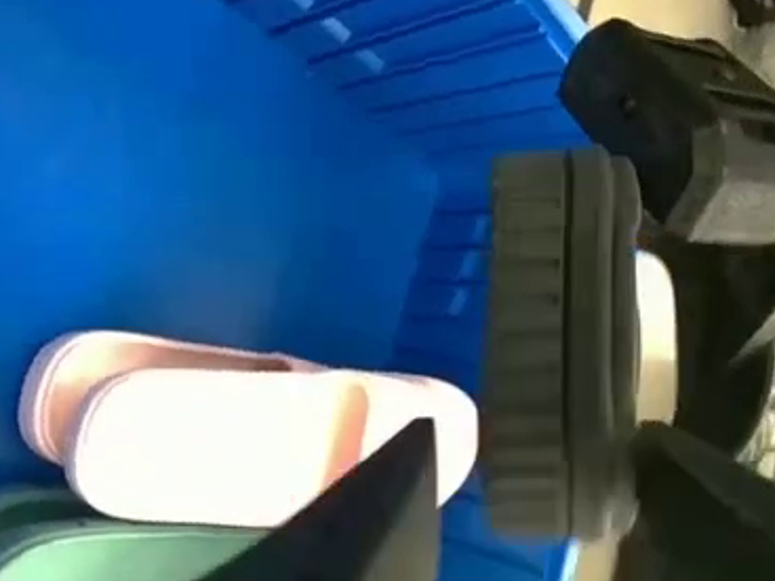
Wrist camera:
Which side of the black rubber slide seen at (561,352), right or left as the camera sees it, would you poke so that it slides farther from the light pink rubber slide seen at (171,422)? left
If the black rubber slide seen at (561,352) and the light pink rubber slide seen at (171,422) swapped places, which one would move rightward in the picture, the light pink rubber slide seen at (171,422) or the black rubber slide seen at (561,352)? the light pink rubber slide
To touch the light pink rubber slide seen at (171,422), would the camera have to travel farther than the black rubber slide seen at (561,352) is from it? yes
